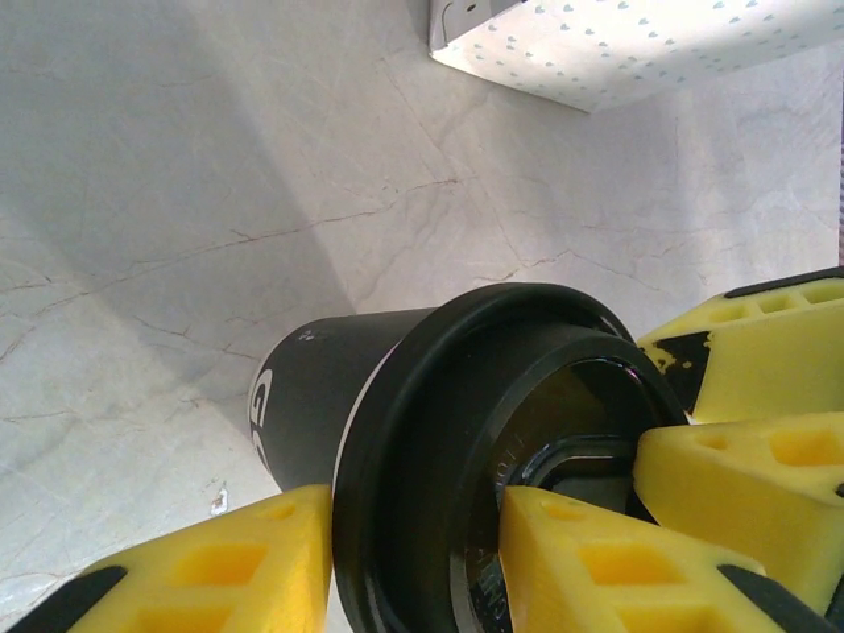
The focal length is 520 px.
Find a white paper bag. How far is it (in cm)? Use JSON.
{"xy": [620, 46], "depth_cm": 19.4}
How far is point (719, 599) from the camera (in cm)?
5.7
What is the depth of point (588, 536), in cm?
7.1
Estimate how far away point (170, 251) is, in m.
0.17
